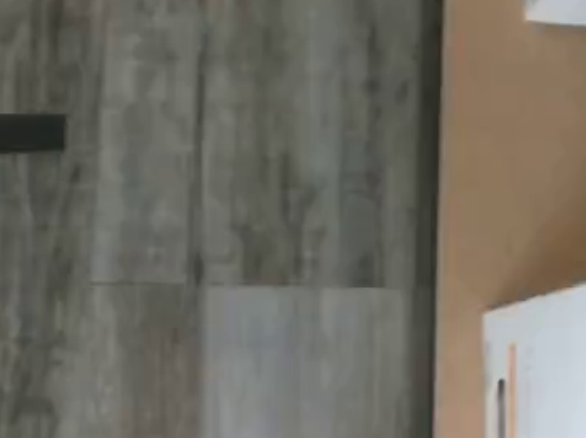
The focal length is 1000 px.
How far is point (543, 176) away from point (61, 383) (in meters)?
0.23

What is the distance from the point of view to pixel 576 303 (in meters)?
0.25

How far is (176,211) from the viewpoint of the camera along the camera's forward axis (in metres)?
0.47

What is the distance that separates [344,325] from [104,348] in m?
0.11

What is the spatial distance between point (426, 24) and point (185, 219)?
14.8cm

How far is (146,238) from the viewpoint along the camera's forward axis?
468 mm

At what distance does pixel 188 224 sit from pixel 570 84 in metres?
0.18

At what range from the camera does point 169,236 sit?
0.47 metres

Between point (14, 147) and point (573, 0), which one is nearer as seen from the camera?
point (573, 0)

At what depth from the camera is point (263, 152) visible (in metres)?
0.47

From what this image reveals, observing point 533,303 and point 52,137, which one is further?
point 52,137

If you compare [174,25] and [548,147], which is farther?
[174,25]

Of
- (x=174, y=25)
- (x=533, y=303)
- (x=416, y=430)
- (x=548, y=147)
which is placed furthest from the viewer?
(x=174, y=25)

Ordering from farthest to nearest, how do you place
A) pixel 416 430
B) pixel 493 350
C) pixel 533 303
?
pixel 416 430, pixel 493 350, pixel 533 303

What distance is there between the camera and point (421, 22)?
48.2cm

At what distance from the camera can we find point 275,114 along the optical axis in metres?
0.48

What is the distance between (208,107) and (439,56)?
0.369 feet

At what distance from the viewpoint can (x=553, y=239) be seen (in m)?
0.39

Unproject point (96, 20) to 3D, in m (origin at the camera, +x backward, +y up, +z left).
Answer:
(-0.485, 0.095, 0.094)

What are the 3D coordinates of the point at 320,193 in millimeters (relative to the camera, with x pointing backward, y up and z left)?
(-470, 12, -13)

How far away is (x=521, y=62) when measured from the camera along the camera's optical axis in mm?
401

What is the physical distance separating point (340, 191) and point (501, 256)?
0.10 meters

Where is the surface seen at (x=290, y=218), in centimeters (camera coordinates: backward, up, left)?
(-46.9, 0.0, 0.1)
